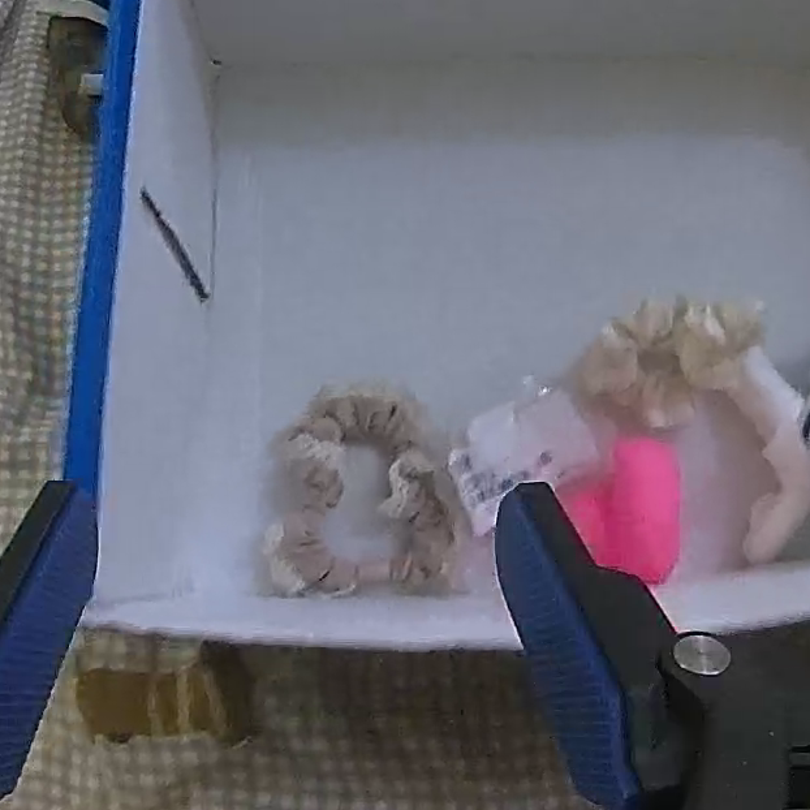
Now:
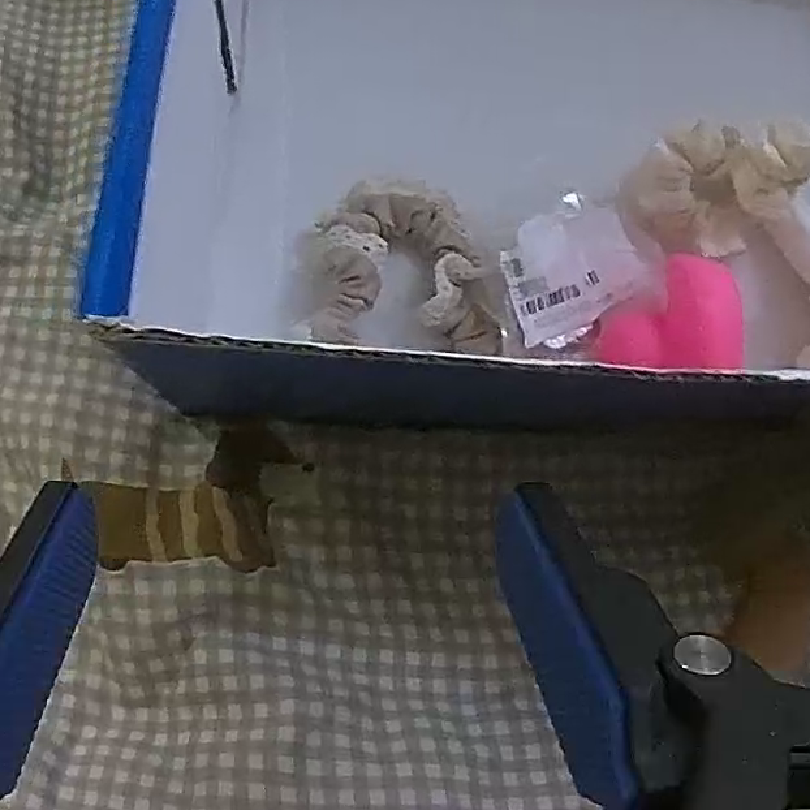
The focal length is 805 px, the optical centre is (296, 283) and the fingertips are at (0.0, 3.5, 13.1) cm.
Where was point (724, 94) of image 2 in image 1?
[682, 249]
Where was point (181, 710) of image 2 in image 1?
out of view
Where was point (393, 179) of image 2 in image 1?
[355, 381]
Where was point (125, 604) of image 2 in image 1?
[133, 771]
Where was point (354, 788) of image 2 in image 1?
out of view
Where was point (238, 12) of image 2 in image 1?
[204, 221]
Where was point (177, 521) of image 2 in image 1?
[174, 700]
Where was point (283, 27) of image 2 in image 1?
[252, 227]
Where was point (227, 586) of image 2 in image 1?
[215, 756]
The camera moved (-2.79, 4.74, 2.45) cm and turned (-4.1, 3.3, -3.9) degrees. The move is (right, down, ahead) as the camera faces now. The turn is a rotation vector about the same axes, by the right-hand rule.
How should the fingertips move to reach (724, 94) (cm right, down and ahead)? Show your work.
In image 1: (682, 249)
Lens distortion: too large to triangulate
Estimated depth ≈ 26.7 cm
Right of the camera ≈ 16.2 cm
Down from the camera ≈ -7.2 cm
Offset = (right, down, depth) - fingertips = (16.2, -7.2, 26.7) - (0.0, 3.5, 13.1) = (16.2, -10.7, 13.6) cm
Would closing now pinch that exact spot? no
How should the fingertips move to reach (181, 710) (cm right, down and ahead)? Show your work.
In image 1: out of view, so can't triangulate
Estimated depth ≈ 18.3 cm
Right of the camera ≈ -2.9 cm
Down from the camera ≈ 10.9 cm
Offset = (right, down, depth) - fingertips = (-2.9, 10.9, 18.3) - (0.0, 3.5, 13.1) = (-2.9, 7.4, 5.2) cm
Would closing now pinch that exact spot? no
